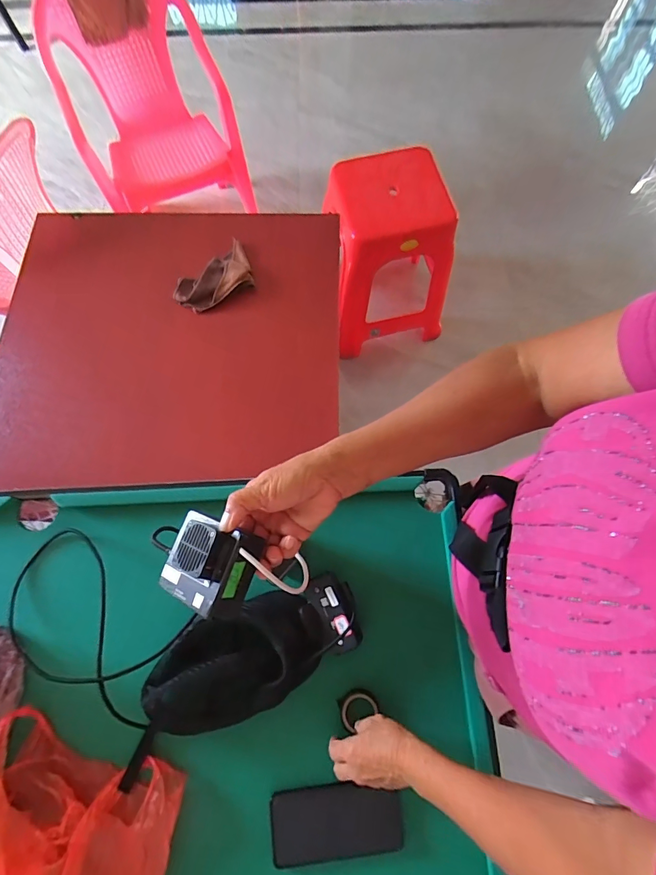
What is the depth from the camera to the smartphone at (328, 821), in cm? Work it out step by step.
Edge pixels: (271, 831), (402, 812)
Real span parallel to the image plane ≈ 16.5 cm
Apparent span = √((402 - 271)² + (831 - 812)²) = 132 px
Focal length ≈ 400 px
Distance = focal length × real span / apparent span = 400 × 16.5 / 132 = 50.0 cm
